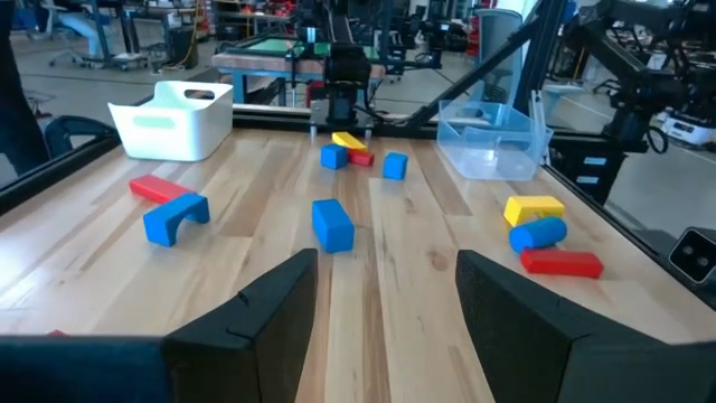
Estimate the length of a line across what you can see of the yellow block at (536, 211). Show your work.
Physical size: about 6.8 cm
Edge pixels: (505, 211), (563, 211)
Apparent size = 563 - 505 = 58 px
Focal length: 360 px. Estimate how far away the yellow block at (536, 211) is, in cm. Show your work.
Distance from the camera = focal length * physical size / apparent size = 360 * 6.8 / 58 = 42.2 cm
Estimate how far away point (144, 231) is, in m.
0.386
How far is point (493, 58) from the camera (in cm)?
68.6
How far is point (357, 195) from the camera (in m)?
0.498
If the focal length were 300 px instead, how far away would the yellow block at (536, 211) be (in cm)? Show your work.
Distance from the camera = focal length * physical size / apparent size = 300 * 6.8 / 58 = 35.2 cm
